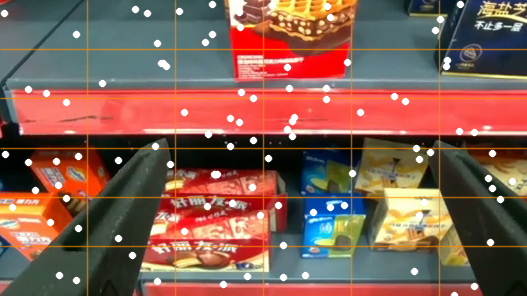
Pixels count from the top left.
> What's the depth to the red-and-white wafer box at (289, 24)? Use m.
By my estimate, the red-and-white wafer box at (289, 24) is 0.232m from the camera.
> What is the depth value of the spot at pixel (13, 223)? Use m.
In camera coordinates, the spot at pixel (13, 223) has a depth of 0.489m.
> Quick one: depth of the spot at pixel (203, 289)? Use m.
In this image, the depth of the spot at pixel (203, 289) is roughly 0.562m.
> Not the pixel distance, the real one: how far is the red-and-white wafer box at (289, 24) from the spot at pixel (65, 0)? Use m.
The estimated distance from the spot at pixel (65, 0) to the red-and-white wafer box at (289, 24) is 0.300m.
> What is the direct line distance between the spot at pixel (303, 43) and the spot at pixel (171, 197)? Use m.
The distance separating the spot at pixel (303, 43) and the spot at pixel (171, 197) is roughly 0.371m.
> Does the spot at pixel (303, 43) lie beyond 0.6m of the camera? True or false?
False.
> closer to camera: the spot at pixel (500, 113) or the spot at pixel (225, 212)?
Between the spot at pixel (500, 113) and the spot at pixel (225, 212), the one that comes first in depth is the spot at pixel (500, 113).
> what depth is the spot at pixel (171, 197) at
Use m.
The spot at pixel (171, 197) is at a depth of 0.533m.
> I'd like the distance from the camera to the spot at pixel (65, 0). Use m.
The distance from the camera to the spot at pixel (65, 0) is 0.395m.
